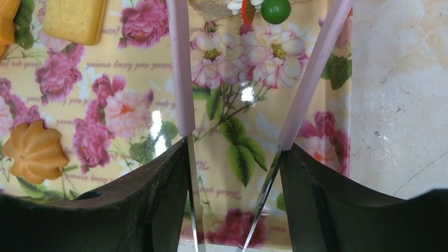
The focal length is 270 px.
Q: To put the flower-patterned tray at pixel <95, 89> at the image centre by sliding the object itself, should it move left or right?
A: right
Q: Which way, right or left, should the robot turn its wrist to bring the brown snack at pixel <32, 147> to the middle of the picture?
A: left
Q: If the camera turned away from the brown snack by mistake, from which edge of the view would the brown snack leave, right or left?
A: left
